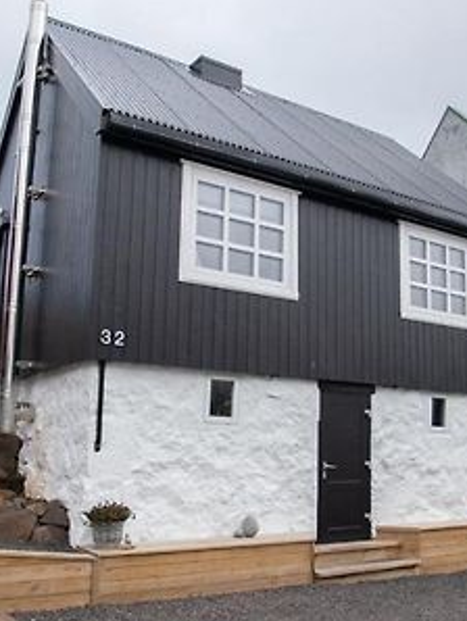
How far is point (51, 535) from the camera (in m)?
7.832
